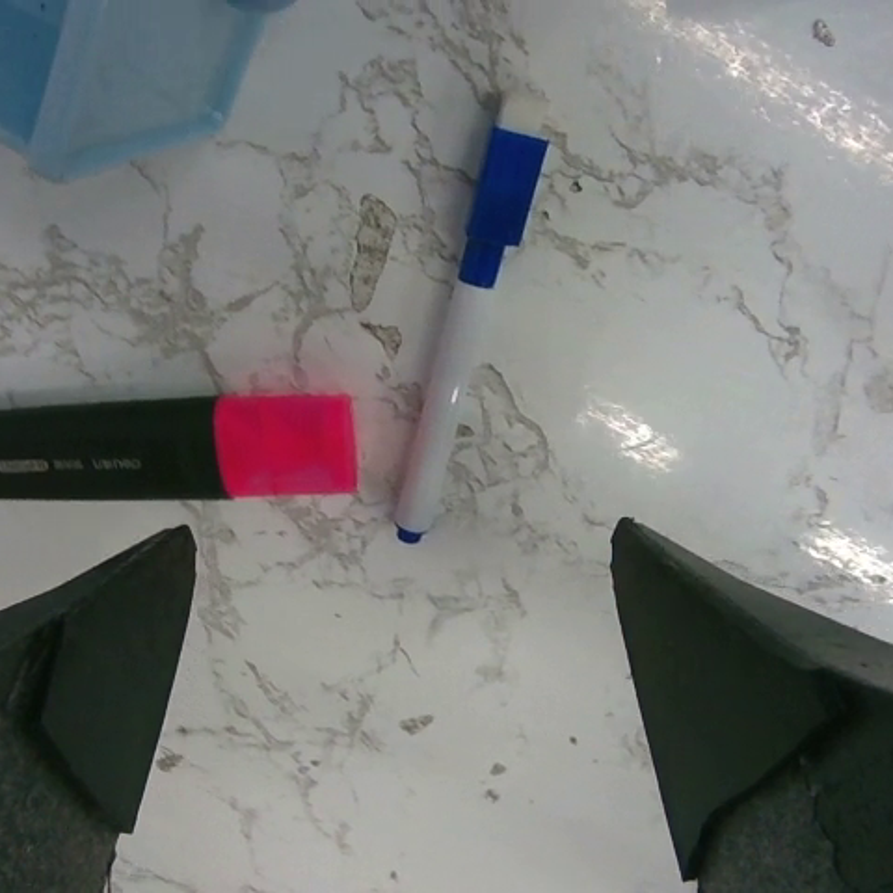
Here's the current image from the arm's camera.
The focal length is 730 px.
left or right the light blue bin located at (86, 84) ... left
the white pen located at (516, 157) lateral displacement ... right 2.4 centimetres
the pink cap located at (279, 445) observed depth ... 17.6 centimetres
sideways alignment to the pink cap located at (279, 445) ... left 2.9 centimetres
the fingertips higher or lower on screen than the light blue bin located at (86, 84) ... lower
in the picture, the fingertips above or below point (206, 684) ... above
